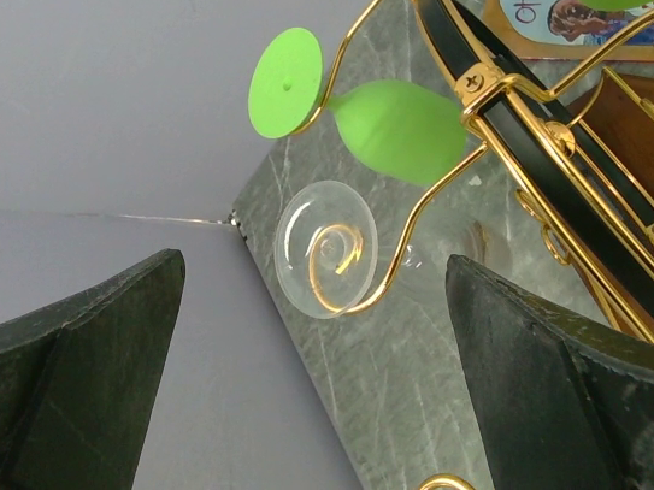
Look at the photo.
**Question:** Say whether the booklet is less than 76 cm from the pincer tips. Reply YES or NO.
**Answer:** YES.

